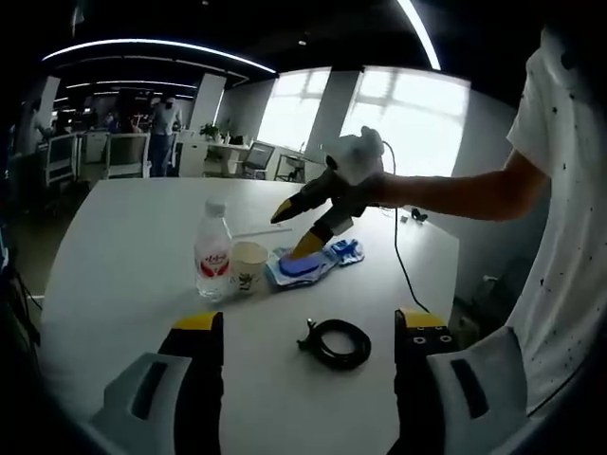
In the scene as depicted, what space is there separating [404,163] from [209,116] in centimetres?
522.8

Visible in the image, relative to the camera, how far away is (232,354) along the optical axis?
0.221 metres

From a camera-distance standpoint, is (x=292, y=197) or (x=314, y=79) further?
(x=314, y=79)

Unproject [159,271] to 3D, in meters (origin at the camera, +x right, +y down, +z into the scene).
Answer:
(-0.289, 0.088, 0.299)

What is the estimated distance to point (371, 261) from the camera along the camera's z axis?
613mm

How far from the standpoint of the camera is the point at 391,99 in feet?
7.344

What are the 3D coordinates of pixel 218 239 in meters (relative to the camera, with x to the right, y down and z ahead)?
(-0.125, 0.018, 0.256)

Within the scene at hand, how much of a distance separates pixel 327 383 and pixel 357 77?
3527 mm

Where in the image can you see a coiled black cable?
[335, 342]

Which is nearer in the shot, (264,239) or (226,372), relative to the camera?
(226,372)

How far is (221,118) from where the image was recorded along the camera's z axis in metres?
5.361

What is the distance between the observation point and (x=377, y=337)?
32.0cm

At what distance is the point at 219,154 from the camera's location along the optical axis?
15.255 feet

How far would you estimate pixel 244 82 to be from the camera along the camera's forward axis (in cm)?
462.4

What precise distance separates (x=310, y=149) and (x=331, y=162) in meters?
3.202

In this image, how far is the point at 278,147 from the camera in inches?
147.25

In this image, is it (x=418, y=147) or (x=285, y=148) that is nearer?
(x=418, y=147)

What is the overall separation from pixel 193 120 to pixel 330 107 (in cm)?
396.9
